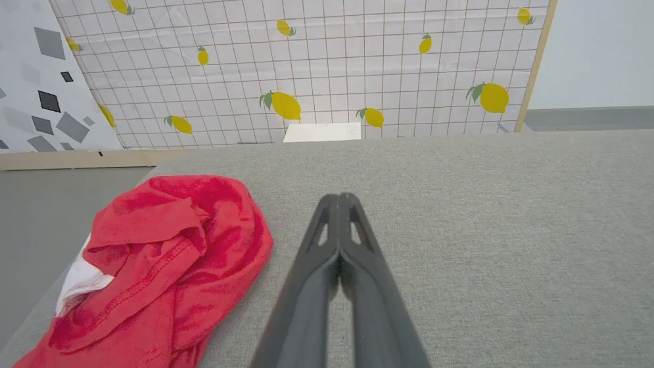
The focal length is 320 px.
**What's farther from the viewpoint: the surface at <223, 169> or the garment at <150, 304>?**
The surface at <223, 169>

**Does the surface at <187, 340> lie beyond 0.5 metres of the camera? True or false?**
False

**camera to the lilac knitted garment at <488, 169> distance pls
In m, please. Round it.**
No lilac knitted garment in this image

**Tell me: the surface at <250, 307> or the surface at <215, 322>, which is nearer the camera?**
The surface at <215, 322>

